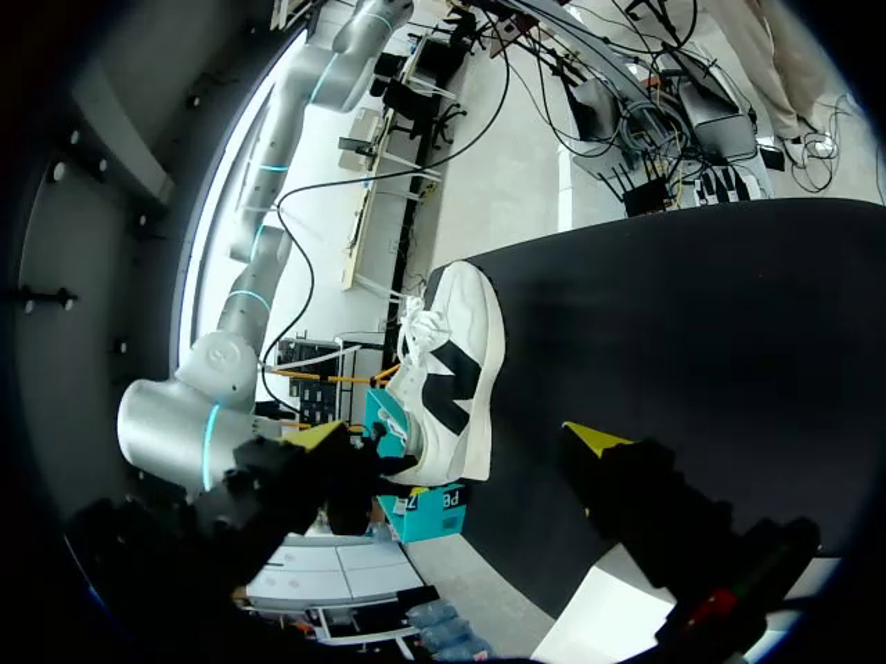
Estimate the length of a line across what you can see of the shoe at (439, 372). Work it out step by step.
True size: about 11.1 cm
Edges: (400, 368), (495, 380)
Apparent size = sqrt((495 - 400)^2 + (380 - 368)^2) = 96 px
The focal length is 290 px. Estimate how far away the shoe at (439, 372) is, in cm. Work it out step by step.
Depth = focal length * true size / apparent size = 290 * 11.1 / 96 = 33.5 cm
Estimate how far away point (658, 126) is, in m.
0.679
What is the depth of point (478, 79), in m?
2.430
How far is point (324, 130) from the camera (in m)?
2.881
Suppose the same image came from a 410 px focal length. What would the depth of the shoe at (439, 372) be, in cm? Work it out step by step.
Depth = focal length * true size / apparent size = 410 * 11.1 / 96 = 47.4 cm
